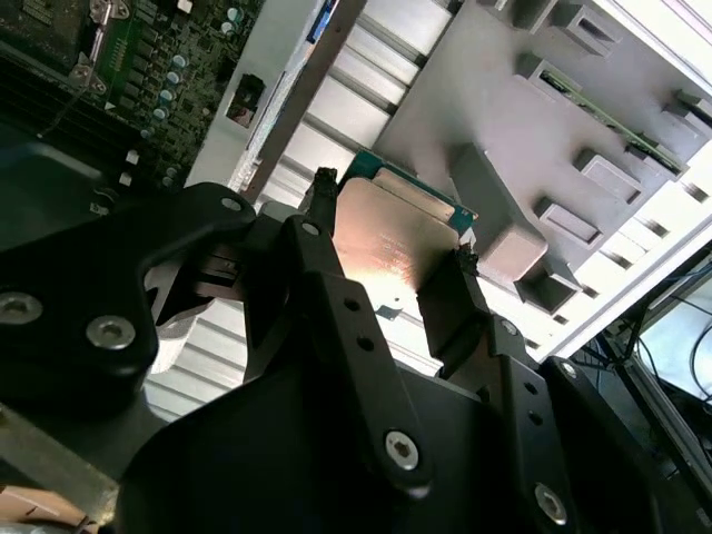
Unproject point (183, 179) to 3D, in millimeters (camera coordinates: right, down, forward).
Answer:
(-135, -67, 347)

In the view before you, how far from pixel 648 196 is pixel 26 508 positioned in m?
1.15

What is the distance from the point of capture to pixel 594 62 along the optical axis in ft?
1.01

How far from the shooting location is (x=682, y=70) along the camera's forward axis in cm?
30.9

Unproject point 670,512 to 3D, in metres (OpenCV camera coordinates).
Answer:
(0.057, 0.044, 0.078)

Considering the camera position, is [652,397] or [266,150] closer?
[266,150]

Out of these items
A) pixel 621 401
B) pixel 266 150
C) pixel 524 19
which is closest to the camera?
pixel 524 19

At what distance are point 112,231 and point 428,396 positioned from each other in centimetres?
6.6

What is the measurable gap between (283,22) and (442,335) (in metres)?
0.12

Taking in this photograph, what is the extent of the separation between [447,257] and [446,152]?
0.22 metres

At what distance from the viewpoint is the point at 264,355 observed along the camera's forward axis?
0.320 ft

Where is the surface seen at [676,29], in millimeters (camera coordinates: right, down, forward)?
(220, -160, 297)

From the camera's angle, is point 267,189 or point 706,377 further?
point 706,377

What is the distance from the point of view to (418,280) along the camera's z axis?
153 mm

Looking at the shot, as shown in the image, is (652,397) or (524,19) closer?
(524,19)

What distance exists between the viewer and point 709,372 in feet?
4.77

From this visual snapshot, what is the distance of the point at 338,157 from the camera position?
1.173ft

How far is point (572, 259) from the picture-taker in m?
0.40

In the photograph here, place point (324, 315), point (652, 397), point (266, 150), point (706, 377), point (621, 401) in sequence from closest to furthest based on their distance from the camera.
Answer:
point (324, 315)
point (266, 150)
point (652, 397)
point (706, 377)
point (621, 401)

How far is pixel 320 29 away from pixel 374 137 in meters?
0.17

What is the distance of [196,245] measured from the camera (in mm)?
92

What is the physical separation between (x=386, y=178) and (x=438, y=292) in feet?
0.13

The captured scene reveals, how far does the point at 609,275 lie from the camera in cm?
41.2
